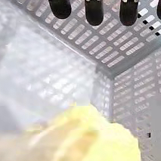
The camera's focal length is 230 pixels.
I'd like the distance from the camera to pixel 96,50. In meters, please. Just the number. 0.397
I'd like the distance from the camera to pixel 40,89. In meters, please. Just the number. 0.337
I'd like the distance from the camera to pixel 143,122. In meters, please. Just the number. 0.315
